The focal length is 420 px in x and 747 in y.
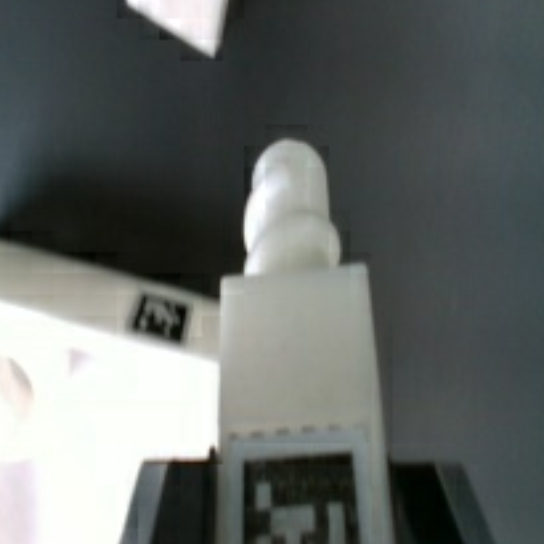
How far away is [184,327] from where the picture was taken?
17.7cm

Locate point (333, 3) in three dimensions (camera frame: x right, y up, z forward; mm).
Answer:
(25, 62, 172)

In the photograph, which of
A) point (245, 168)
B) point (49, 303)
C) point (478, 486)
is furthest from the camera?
point (478, 486)

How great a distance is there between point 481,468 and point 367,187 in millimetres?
109

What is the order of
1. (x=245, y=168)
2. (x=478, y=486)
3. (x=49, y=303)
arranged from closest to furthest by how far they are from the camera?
1. (x=49, y=303)
2. (x=245, y=168)
3. (x=478, y=486)

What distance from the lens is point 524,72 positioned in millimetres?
181

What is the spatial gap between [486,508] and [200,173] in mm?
181

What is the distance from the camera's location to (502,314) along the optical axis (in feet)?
0.667

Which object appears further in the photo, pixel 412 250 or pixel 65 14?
pixel 412 250

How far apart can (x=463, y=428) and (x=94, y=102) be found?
0.643ft

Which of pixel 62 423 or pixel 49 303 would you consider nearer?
pixel 49 303

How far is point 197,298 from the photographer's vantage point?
19.4cm

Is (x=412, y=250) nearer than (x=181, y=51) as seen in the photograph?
No

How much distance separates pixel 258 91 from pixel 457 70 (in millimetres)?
85

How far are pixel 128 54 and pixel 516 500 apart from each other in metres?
0.231

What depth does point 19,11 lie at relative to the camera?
0.549ft

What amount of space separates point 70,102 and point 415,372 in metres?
0.172

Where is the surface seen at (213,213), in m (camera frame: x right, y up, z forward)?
(-0.026, 0.015, 0.188)

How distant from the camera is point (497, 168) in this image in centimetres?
18.9

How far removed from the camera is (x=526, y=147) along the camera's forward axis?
0.614 ft

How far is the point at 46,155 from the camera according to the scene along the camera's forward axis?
0.179 metres

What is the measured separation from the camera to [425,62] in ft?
0.584

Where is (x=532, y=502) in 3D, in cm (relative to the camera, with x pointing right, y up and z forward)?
(14.0, -7.0, 22.7)
